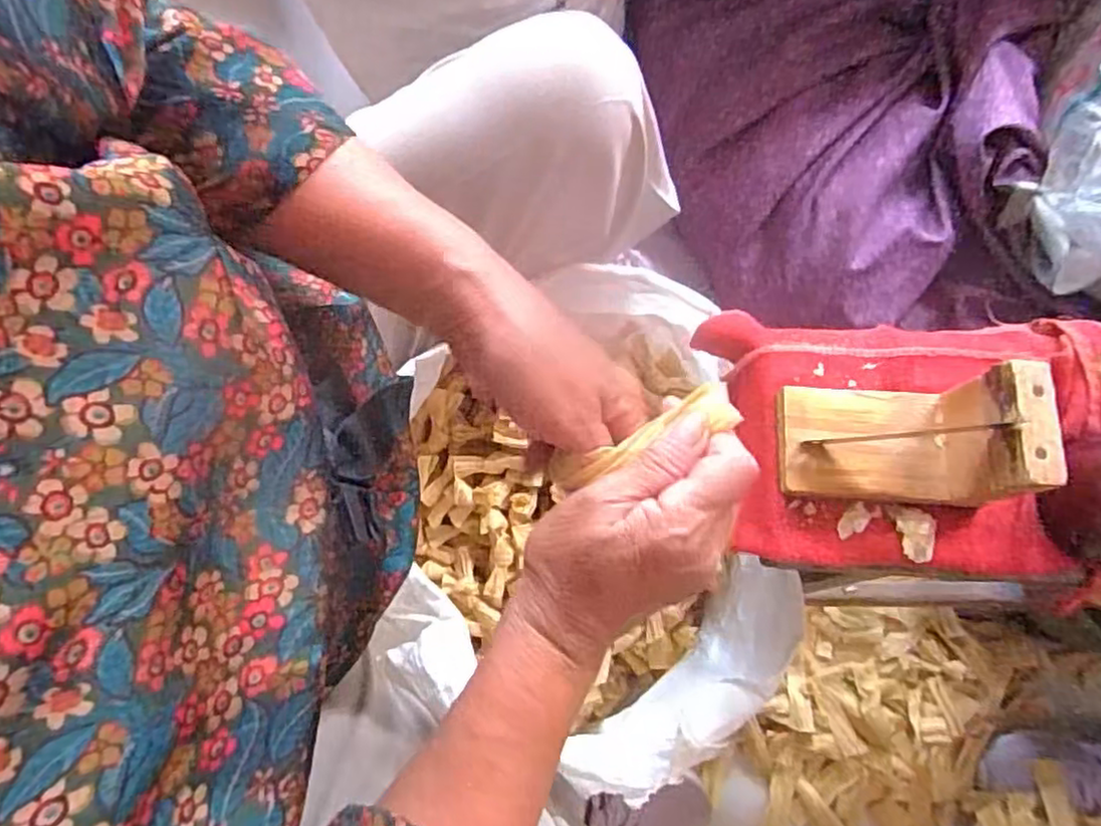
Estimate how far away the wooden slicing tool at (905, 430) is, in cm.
35.2
